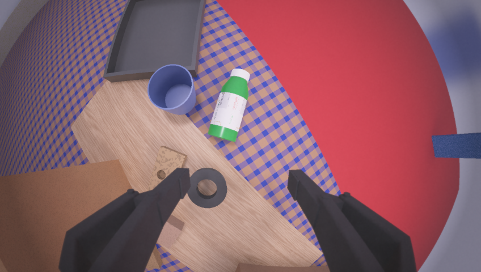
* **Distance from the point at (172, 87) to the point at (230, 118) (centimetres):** 11.5
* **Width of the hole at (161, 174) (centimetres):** 1.5
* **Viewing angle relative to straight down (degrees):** 8
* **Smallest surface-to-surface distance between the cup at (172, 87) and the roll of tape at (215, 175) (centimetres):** 9.0
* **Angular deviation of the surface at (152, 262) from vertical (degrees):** 89
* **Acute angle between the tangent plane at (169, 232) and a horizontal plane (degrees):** 0
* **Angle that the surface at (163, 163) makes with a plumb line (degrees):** 90
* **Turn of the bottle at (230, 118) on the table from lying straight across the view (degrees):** 74
